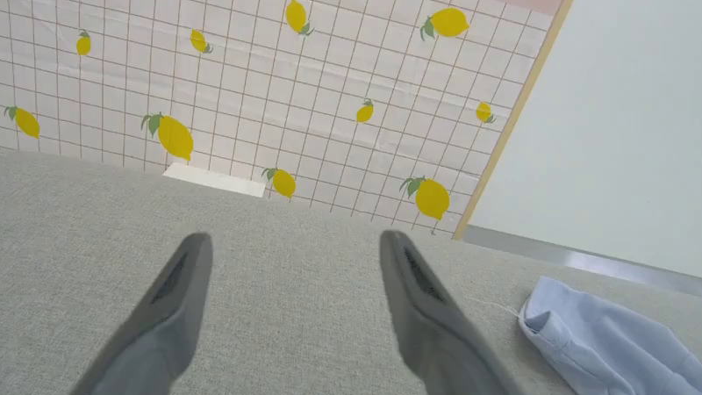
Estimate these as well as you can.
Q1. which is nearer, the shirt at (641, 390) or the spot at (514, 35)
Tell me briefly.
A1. The shirt at (641, 390), it seems.

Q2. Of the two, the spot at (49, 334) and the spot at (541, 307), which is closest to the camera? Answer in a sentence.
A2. The closer one is the spot at (49, 334).

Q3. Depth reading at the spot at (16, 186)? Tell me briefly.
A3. 344 mm or so.

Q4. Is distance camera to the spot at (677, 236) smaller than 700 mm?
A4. No

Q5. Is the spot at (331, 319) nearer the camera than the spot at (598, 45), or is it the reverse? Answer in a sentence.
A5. That would be the spot at (331, 319).

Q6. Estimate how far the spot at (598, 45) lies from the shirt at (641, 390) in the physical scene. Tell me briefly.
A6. About 969 mm.

